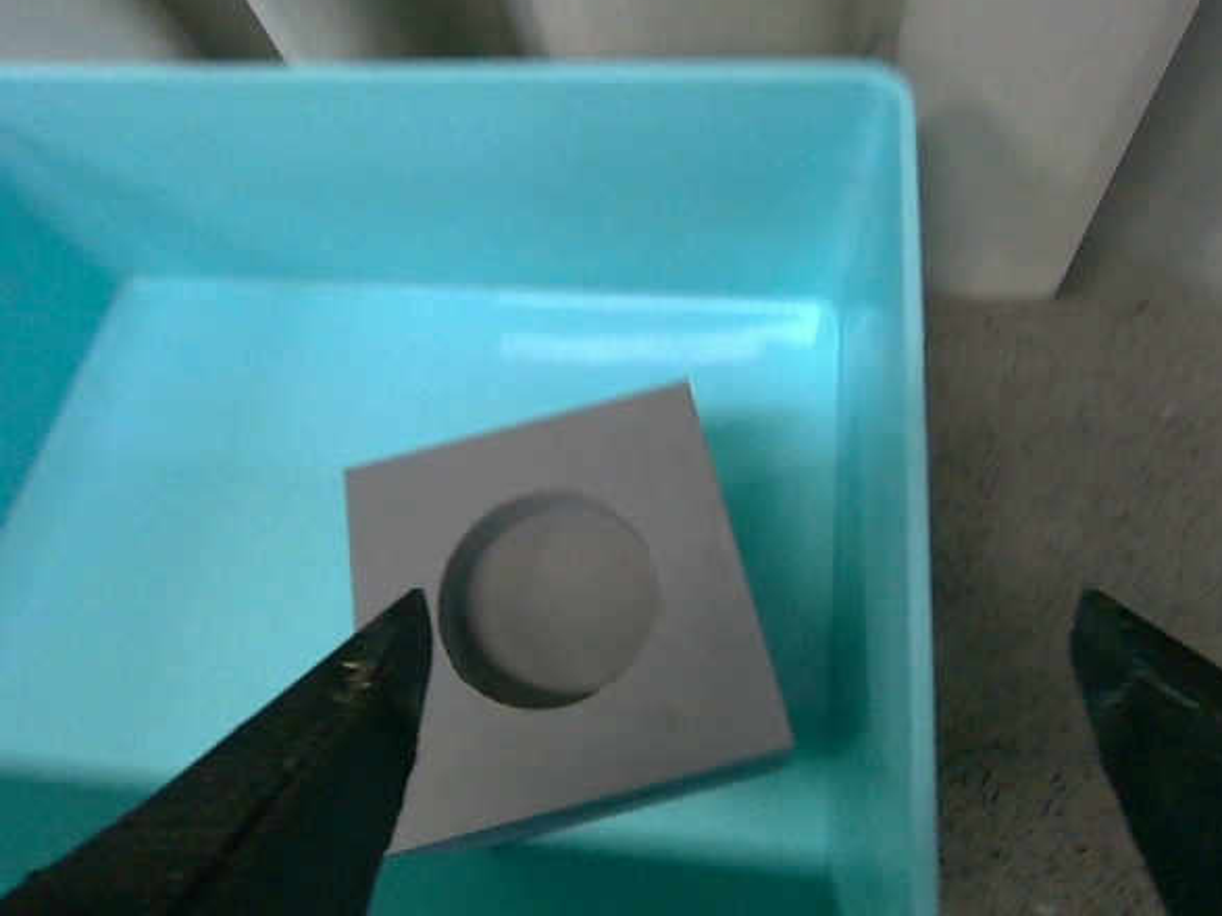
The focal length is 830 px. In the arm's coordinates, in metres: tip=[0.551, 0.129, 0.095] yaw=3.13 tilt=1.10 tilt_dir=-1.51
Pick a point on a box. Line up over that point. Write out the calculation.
Box: pixel (279, 280)
Going straight down, the gripper lands at: (754, 749)
Gap right in the image ≈ -0.186 m
Gap up in the image ≈ 0.196 m
Image right, in the arm's axes = (cos(yaw), sin(yaw)) = (cos(3.13), sin(3.13)) = (-1.000, 0.012)
Image up, in the arm's axes = (-sin(yaw), cos(yaw)) = (-0.012, -1.000)
Move = gap right × image right + gap up × image up = -0.186 × (-1.000, 0.012) + 0.196 × (-0.012, -1.000) = (0.184, -0.198) m
Goal = tip + move = (0.551, 0.129) + (0.184, -0.198) = (0.735, -0.069) m
Length of the move = √(0.184² + (-0.198)²) = 0.270 m
Lined up before the move (within 0.02 m)? 0.270 ≥ 0.02, so no
